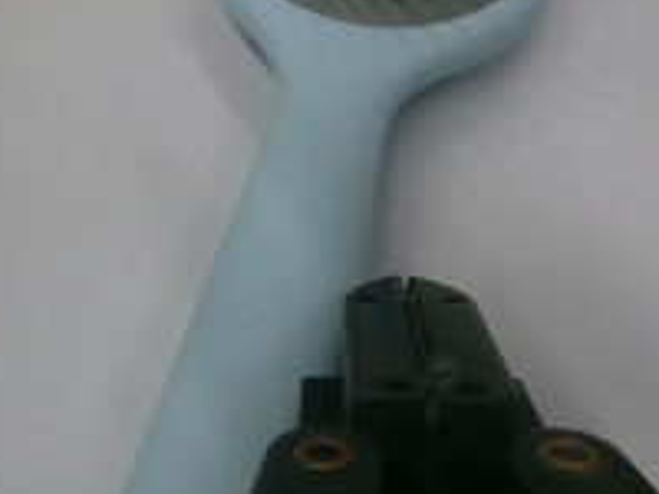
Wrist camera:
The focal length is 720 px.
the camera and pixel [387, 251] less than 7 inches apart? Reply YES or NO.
YES
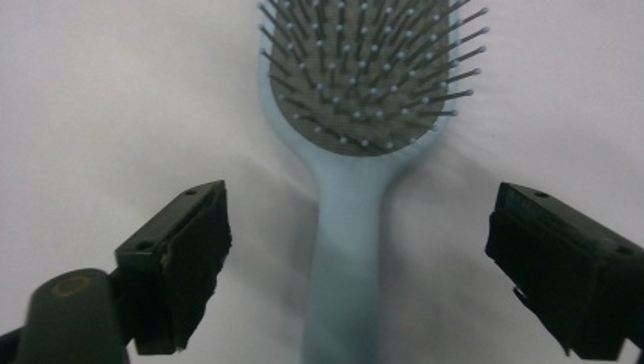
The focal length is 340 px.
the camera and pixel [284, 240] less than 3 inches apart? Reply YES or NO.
NO
